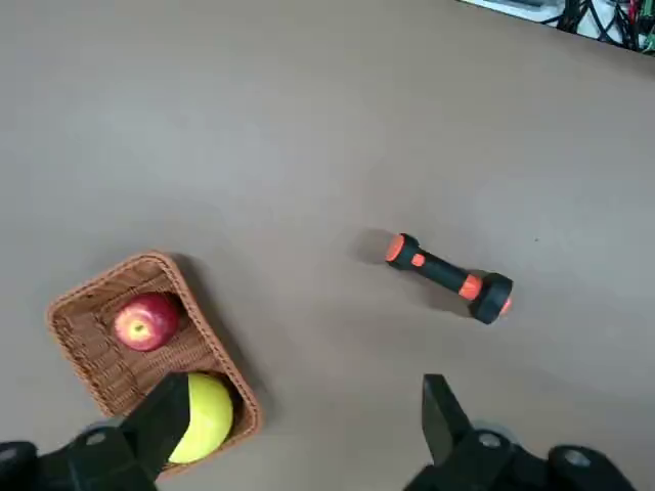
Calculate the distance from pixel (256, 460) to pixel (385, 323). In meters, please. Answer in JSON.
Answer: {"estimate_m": 0.296}
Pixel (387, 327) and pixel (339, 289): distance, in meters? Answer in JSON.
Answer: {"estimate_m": 0.093}
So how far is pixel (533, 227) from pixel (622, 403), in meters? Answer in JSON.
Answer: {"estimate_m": 0.317}
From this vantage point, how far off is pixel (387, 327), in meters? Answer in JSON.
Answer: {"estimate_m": 0.600}
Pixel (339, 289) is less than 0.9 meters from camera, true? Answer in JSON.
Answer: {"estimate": true}
